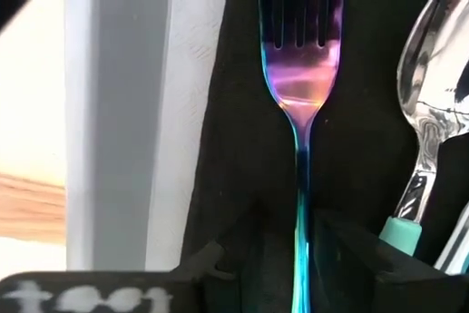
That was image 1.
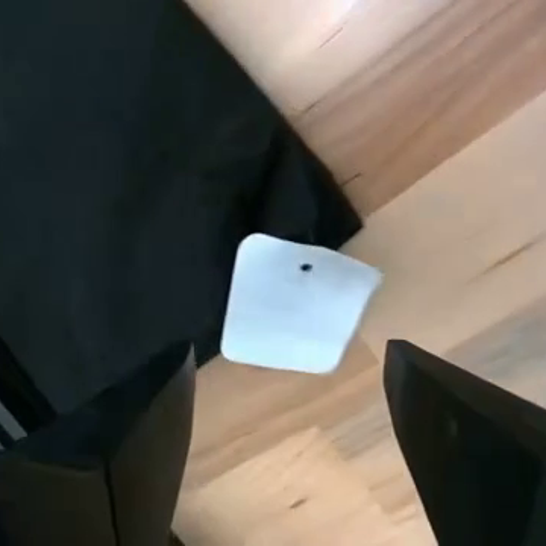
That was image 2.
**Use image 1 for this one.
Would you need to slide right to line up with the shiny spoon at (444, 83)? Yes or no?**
yes

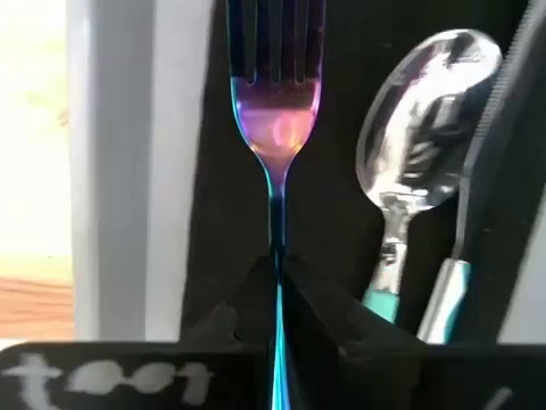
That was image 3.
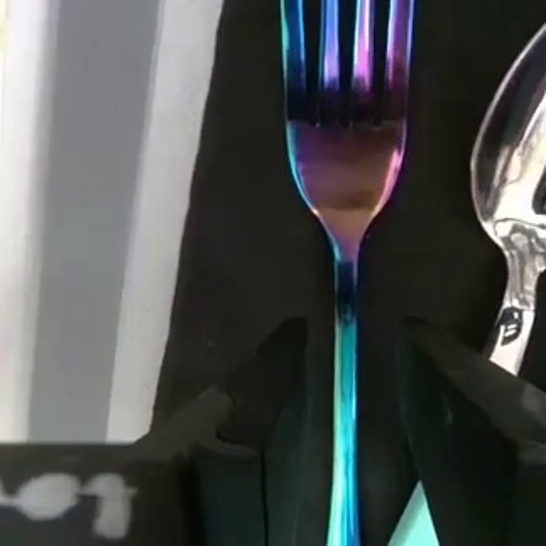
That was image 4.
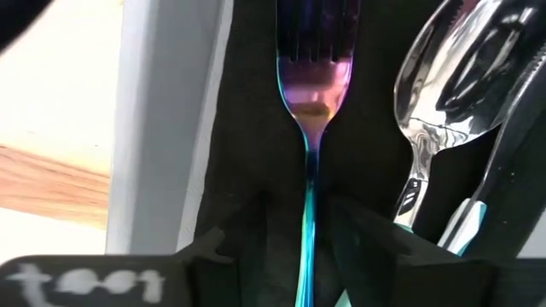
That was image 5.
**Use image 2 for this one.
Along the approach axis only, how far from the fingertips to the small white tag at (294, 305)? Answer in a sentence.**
Counting only the direction the gripper points, the small white tag at (294, 305) is ahead of the jaw tips by 3.0 centimetres.

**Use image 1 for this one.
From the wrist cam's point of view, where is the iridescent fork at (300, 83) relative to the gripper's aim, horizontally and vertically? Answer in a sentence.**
Centering the claw on the iridescent fork at (300, 83) means moving it 0.2 centimetres to the right and 4.8 centimetres up.

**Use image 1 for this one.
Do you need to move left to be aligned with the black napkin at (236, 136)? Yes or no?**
yes

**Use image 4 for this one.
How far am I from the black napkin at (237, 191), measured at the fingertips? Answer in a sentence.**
The black napkin at (237, 191) sits 4.2 centimetres from the gripper's fingertips.

